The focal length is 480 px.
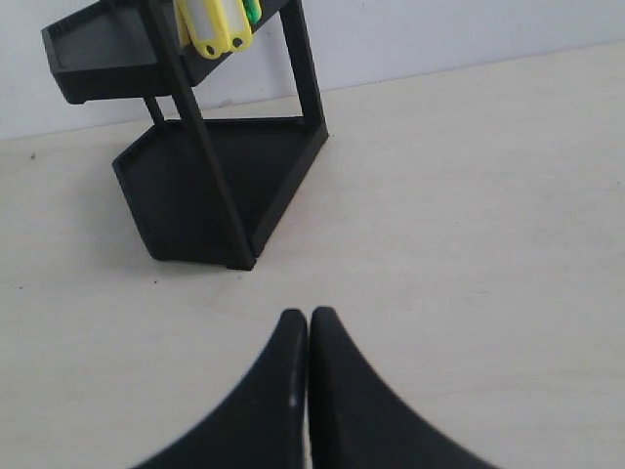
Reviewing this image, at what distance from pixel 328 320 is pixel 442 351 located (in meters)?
0.225

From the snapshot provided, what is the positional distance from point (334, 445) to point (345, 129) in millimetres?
520

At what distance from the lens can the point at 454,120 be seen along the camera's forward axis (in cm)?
53.0

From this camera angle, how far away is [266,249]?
423 millimetres

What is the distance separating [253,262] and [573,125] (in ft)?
1.110

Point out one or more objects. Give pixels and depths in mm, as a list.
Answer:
- yellow tag [212, 27]: 298 mm
- rack [210, 191]: 376 mm

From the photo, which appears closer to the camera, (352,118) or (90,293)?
(90,293)

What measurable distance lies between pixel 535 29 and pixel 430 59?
0.127 meters

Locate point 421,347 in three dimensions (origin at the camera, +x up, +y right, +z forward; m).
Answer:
(-0.085, 0.071, 0.313)

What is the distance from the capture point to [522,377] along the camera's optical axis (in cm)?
28.4

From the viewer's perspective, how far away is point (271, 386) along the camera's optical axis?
8.1 centimetres

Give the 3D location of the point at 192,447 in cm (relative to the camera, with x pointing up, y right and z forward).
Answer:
(-3.0, -1.5, 6.3)

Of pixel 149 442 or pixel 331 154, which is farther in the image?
pixel 331 154

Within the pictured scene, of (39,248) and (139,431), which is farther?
(39,248)

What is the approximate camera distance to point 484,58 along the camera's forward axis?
62.0 centimetres

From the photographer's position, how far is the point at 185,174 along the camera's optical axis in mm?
530

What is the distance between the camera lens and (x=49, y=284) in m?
0.448

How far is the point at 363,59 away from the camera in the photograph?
25.05 inches
